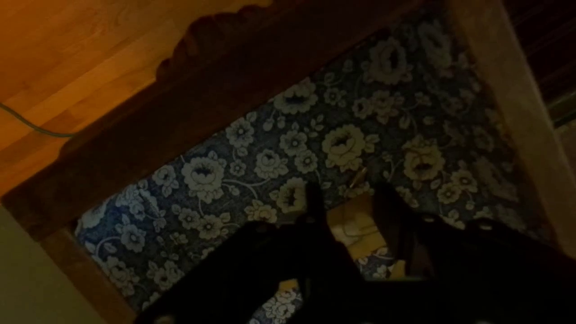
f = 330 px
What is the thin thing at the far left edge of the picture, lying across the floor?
It looks like a thin, dark cord or cable.
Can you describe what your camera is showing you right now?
I'm looking down into an open wooden drawer lined with dark blue, flower-patterned material. My dark gripper reaches in from the bottom of the view, and there is something tan or yellowish near its fingers. An orange-brown wooden floor shows at the upper left.
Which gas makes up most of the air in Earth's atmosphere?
Nitrogen
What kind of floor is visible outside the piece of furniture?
It's an orange-brown wooden floor.
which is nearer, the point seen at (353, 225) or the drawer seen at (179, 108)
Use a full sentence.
In the depth comparison of the point seen at (353, 225) and the drawer seen at (179, 108), the closer one is the drawer.
